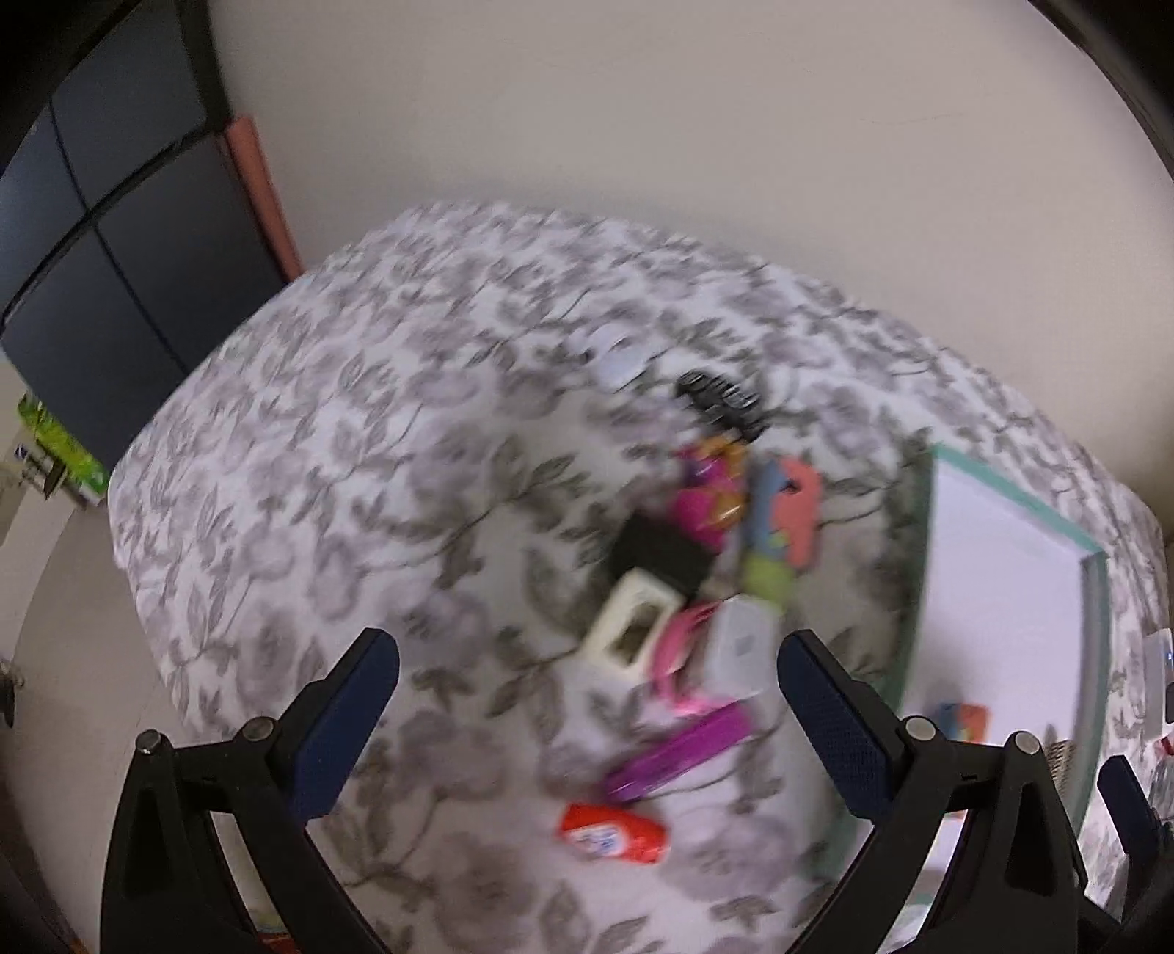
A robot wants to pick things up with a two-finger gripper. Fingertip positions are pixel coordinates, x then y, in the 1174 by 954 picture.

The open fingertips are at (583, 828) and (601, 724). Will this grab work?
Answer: No

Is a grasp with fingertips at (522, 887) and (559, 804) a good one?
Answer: No

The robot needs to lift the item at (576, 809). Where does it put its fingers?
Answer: [[598, 870], [628, 788]]

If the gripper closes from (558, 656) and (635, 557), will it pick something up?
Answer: No

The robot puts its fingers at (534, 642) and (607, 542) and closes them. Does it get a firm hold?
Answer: No

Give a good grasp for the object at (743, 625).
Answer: [[674, 716], [738, 593]]

